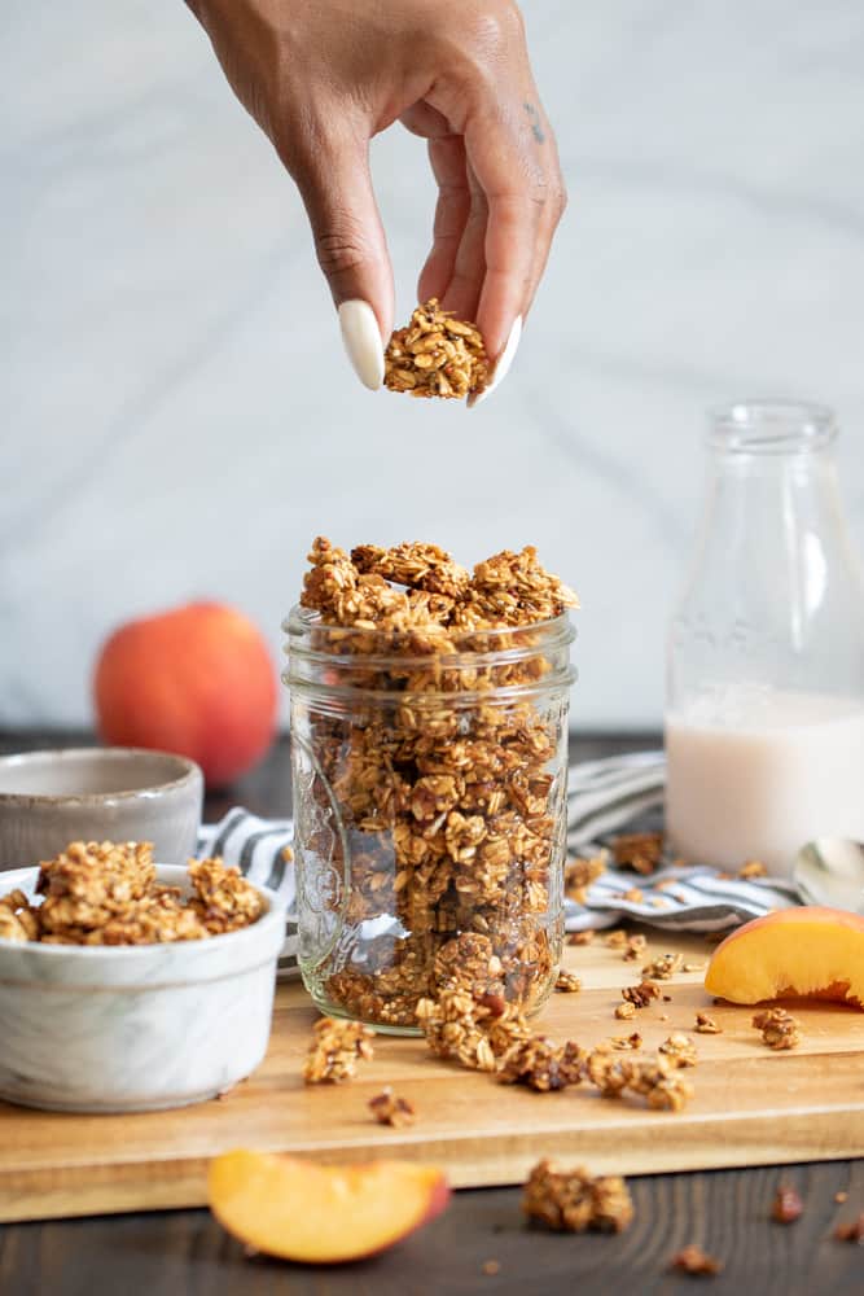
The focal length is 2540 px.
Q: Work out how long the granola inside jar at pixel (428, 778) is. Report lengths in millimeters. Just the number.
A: 142
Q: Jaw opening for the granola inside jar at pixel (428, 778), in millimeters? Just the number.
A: 79
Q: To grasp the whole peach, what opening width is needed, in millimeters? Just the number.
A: 68
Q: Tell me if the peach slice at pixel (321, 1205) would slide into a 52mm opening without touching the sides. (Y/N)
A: Y
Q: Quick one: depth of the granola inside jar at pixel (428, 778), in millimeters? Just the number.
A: 736
